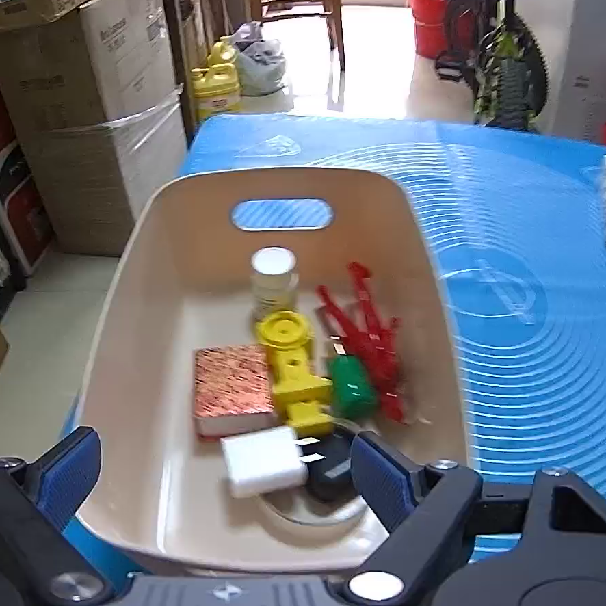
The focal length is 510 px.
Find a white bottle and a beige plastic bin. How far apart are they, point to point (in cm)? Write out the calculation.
White bottle: at (275, 278), depth ≈ 39.0 cm
Beige plastic bin: at (161, 501), depth ≈ 33.3 cm
Difference across the image ≈ 17.7 cm
Depth difference = 39.0 − 33.3 = 5.7 cm
Distance = √(difference across the image² + depth difference²) = √(17.7² + 5.7²) = 18.6 cm
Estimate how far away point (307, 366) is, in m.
0.367
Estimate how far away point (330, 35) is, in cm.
191.9
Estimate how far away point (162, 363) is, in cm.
39.8
